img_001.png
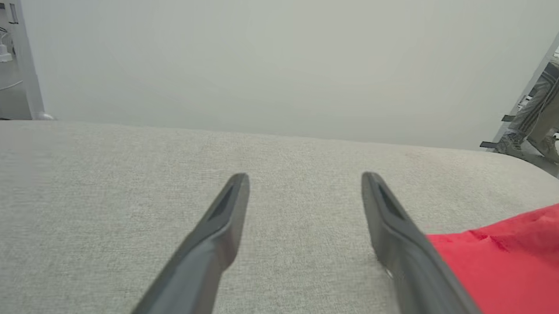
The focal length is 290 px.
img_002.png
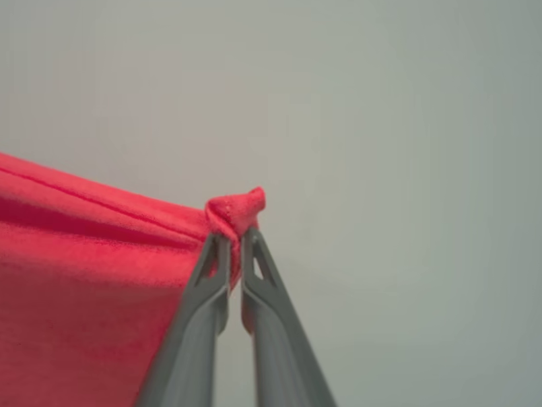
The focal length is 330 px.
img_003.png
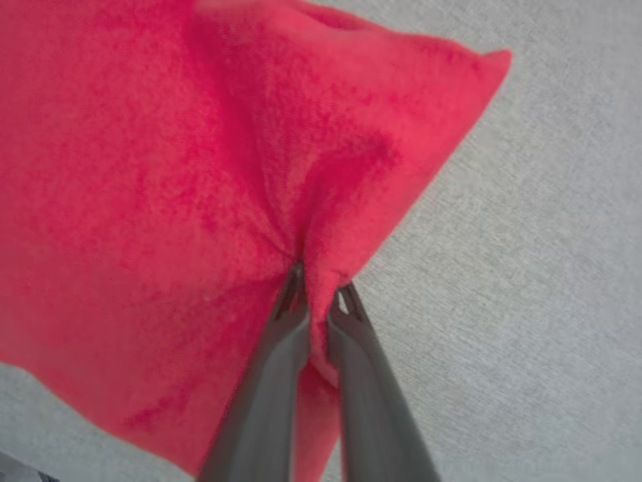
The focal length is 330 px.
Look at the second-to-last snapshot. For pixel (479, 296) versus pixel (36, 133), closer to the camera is pixel (36, 133).
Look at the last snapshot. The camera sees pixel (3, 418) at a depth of 12.9 cm.
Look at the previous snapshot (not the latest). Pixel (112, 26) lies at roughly 21.3 cm from the camera.
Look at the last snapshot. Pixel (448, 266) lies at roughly 16.4 cm from the camera.
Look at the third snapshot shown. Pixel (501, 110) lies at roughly 17.2 cm from the camera.
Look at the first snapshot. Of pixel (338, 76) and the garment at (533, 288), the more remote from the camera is pixel (338, 76).
